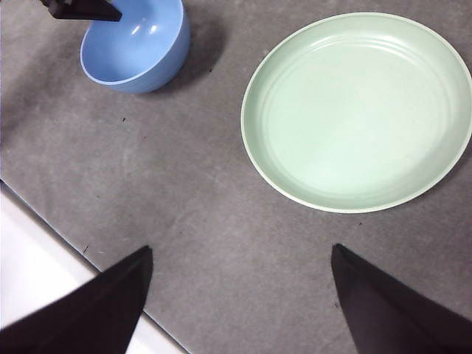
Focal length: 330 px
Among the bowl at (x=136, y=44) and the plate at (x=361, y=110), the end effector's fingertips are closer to the plate.
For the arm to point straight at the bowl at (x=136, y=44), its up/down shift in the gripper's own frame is 2.9 inches up.
